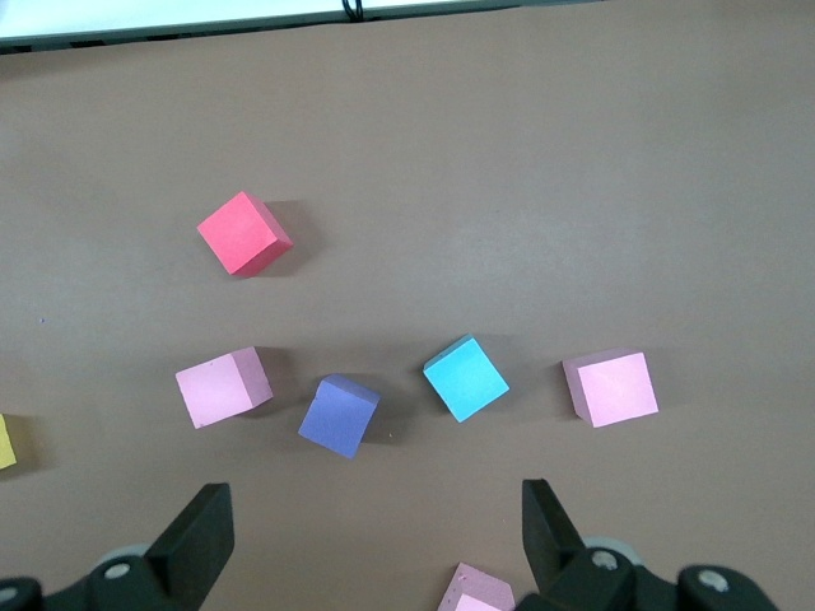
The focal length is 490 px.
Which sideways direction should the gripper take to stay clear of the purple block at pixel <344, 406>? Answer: Right.
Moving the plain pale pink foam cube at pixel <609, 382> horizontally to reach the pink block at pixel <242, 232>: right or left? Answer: Left.
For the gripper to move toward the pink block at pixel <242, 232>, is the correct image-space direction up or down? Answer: Up.
